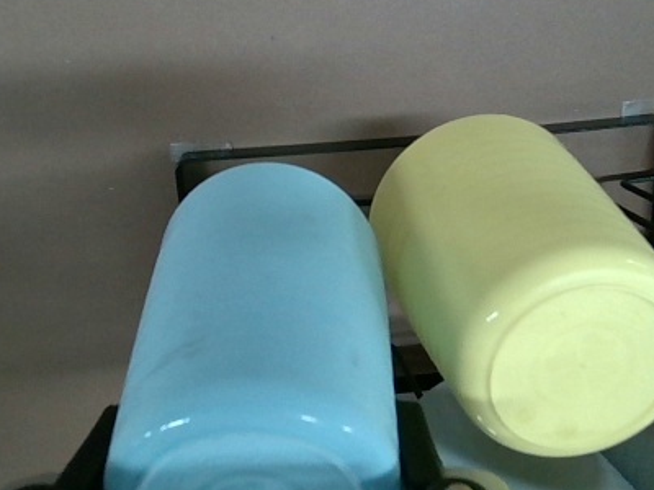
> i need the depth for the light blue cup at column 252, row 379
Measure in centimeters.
11.8
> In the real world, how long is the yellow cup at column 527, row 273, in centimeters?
10.0
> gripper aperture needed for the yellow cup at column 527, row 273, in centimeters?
5.8
